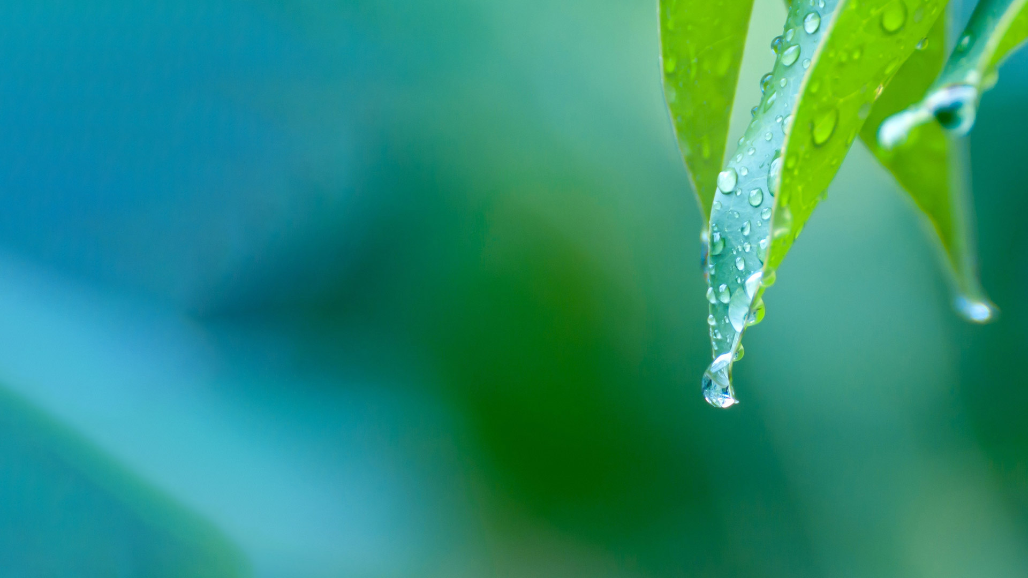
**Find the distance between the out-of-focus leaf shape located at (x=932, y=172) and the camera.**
Approximately 9.3 cm.

